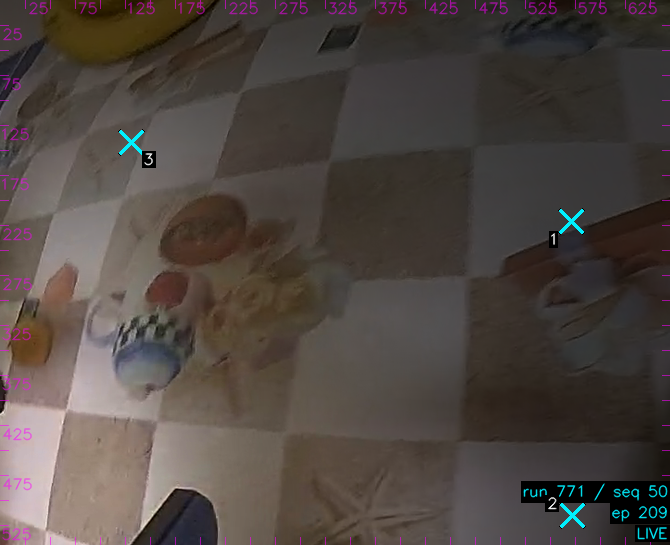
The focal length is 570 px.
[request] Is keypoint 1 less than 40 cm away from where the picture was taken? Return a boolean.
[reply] true
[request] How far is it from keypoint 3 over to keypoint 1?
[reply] Around 26.8 cm, point to point.
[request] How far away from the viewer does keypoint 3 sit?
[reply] The camera is 34.2 cm from keypoint 3.
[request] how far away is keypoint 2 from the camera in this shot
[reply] Estimated at 15.8 cm.
